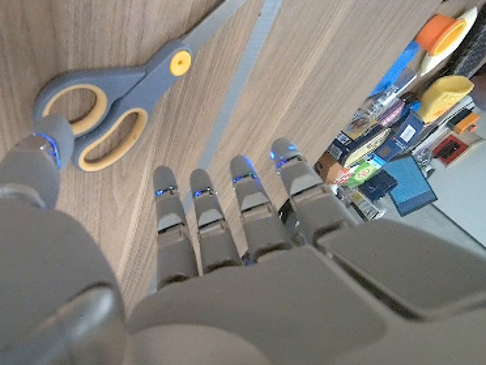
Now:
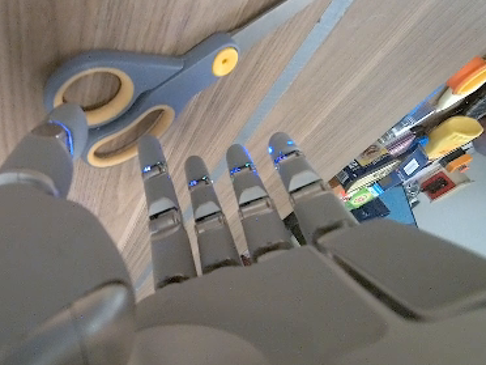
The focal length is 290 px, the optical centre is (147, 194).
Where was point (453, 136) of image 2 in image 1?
[444, 96]
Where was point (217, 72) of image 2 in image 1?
[175, 73]
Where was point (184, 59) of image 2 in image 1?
[145, 67]
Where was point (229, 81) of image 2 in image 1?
[192, 78]
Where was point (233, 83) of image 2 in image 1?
[196, 79]
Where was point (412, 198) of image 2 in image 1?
[425, 166]
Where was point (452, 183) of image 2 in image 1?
[464, 145]
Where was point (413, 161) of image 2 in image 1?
[409, 128]
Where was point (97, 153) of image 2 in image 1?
[87, 159]
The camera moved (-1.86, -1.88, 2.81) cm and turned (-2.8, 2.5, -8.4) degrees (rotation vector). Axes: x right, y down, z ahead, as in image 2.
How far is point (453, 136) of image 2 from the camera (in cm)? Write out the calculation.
Match in image 1: (444, 96)
Lens distortion: small, but non-square pixels can throw off triangulation
Estimated depth ≈ 65.5 cm
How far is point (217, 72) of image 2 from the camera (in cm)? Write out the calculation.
Match in image 1: (175, 73)
Lens distortion: small, but non-square pixels can throw off triangulation
Estimated depth ≈ 17.3 cm
